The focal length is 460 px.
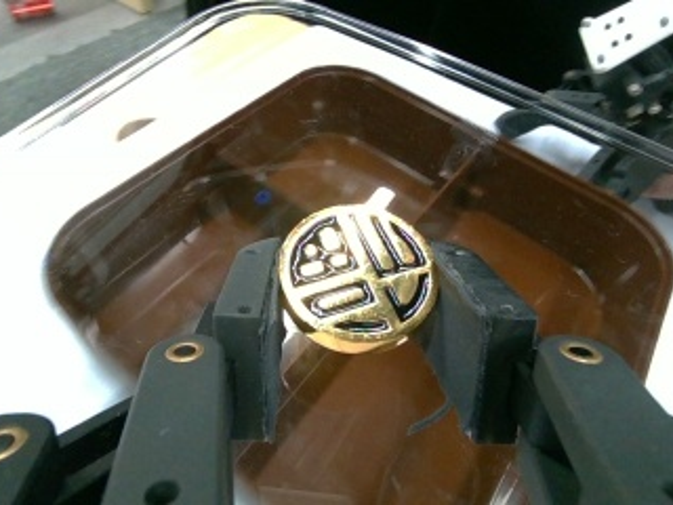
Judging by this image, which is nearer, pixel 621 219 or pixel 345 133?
pixel 621 219

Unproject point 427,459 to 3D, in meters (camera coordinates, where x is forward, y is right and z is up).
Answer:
(0.235, 0.046, -0.106)

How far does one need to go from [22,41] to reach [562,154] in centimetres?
142.5

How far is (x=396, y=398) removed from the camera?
0.251 metres

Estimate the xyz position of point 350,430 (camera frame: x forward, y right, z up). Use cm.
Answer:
(23.7, 0.7, -9.2)

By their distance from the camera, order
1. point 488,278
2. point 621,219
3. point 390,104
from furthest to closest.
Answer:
point 390,104 → point 621,219 → point 488,278

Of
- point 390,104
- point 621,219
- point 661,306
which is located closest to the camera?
point 661,306

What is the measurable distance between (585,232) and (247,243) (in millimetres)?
220

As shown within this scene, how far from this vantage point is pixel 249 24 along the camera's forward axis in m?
0.475

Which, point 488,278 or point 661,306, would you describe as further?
point 661,306

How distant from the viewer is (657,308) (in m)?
0.236

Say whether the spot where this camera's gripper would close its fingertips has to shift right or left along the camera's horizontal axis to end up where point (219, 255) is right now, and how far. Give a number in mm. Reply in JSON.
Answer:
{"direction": "left", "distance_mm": 78}

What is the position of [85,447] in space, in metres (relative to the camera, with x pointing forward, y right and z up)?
(0.060, -0.034, -0.027)

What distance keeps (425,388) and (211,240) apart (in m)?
0.160

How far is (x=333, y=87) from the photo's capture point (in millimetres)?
347

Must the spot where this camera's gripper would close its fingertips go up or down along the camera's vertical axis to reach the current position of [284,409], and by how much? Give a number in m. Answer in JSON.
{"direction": "down", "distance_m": 0.075}

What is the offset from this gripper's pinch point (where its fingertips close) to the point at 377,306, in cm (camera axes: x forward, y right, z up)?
(-2.4, 0.4, -0.3)

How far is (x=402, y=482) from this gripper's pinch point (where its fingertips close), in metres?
0.158

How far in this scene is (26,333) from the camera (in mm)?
241

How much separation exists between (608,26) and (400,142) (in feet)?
0.478

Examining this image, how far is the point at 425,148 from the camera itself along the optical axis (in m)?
0.342

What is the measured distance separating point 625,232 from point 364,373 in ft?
0.584

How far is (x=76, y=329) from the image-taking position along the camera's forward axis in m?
0.235

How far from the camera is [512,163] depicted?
0.307 meters

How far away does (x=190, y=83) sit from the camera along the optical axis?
0.403 metres

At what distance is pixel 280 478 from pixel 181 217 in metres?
0.166

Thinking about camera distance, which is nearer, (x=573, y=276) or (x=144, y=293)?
(x=144, y=293)
